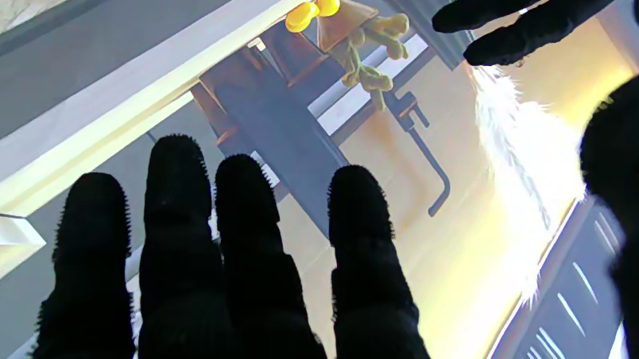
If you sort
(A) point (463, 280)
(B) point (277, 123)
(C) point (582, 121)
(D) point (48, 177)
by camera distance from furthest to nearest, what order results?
(C) point (582, 121), (A) point (463, 280), (B) point (277, 123), (D) point (48, 177)

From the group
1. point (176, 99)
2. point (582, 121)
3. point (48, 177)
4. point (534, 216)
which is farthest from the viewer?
point (582, 121)

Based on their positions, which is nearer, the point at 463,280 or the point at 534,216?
the point at 463,280

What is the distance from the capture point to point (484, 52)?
0.262m

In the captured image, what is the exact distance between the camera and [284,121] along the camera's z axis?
0.507m

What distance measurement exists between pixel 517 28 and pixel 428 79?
15.26 inches

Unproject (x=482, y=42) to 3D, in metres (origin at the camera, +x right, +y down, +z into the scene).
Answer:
(0.094, -0.081, 0.263)

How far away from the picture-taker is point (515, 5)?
10.70 inches

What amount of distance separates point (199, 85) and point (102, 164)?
0.134m

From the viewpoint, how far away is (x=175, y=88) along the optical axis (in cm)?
44.7

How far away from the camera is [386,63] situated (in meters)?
0.604

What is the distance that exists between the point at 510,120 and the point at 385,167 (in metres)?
0.273

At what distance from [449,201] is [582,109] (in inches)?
15.36

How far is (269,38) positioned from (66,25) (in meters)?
0.225

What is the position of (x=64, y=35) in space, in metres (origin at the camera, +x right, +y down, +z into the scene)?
(-0.256, -0.145, 0.402)

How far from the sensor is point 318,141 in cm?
52.7

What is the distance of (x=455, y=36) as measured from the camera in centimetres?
68.6

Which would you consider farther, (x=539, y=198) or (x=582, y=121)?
(x=582, y=121)

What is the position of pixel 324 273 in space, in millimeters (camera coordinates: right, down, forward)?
(4, 105, 499)

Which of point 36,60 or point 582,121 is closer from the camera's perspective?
point 36,60

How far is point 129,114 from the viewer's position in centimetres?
42.0

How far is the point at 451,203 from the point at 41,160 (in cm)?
50.9

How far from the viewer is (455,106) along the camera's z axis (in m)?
0.662
